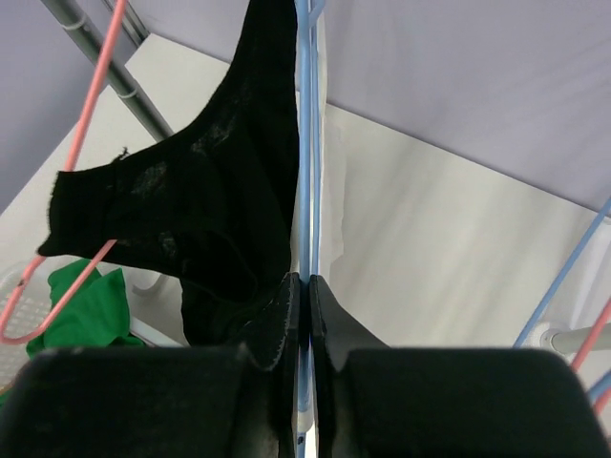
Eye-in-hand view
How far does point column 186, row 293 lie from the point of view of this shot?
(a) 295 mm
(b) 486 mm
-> (b) 486 mm
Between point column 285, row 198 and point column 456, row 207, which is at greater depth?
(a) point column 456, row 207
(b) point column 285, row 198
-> (a) point column 456, row 207
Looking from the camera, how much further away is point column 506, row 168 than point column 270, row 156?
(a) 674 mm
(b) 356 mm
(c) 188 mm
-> (c) 188 mm
